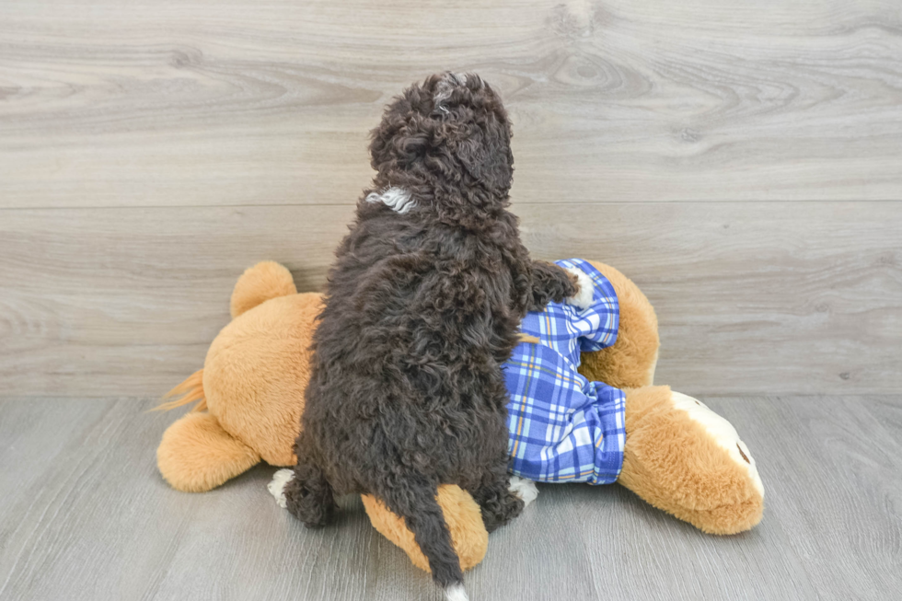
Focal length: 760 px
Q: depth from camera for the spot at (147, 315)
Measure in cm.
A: 71.5 centimeters
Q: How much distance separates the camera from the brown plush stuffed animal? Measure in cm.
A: 60.4 centimeters
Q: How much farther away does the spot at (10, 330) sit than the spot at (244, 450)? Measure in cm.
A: 10.4 centimeters
